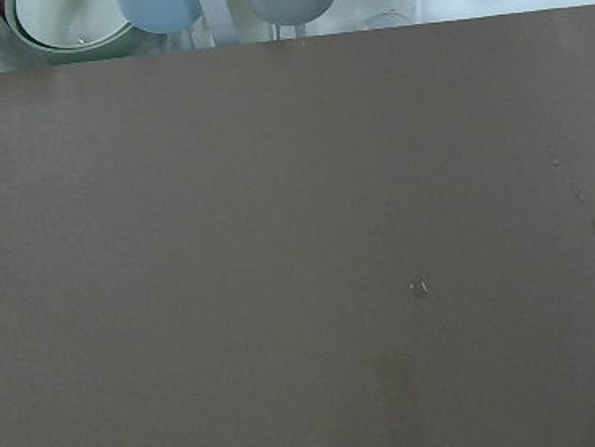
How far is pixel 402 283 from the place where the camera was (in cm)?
47.9

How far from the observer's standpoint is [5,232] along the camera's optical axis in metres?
0.53

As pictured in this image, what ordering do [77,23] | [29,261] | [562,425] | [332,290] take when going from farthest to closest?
[77,23] → [29,261] → [332,290] → [562,425]

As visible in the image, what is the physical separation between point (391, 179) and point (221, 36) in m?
0.20

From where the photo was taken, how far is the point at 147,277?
505mm

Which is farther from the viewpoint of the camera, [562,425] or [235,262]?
[235,262]

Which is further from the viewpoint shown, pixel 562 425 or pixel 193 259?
pixel 193 259

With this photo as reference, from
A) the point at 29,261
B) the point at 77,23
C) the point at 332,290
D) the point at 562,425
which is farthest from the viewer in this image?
the point at 77,23

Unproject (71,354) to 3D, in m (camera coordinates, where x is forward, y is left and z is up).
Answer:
(0.490, 0.139, -0.081)

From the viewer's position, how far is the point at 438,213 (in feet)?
1.63

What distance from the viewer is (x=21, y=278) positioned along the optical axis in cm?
51.6

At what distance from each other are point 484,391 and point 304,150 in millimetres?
204

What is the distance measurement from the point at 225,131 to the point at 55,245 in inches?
5.40

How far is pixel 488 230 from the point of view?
48.6 centimetres

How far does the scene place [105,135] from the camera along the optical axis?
0.55m

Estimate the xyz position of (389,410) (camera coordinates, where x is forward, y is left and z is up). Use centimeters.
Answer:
(44.8, -5.5, -11.2)

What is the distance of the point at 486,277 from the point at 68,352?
26.7 centimetres

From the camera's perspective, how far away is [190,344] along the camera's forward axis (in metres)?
0.48

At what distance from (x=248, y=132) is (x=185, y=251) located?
0.317 feet

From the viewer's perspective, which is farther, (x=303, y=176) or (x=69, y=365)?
(x=303, y=176)

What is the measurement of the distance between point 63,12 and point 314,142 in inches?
12.67

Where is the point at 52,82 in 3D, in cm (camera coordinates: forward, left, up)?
(57.6, 18.1, 10.5)

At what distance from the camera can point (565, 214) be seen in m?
0.48
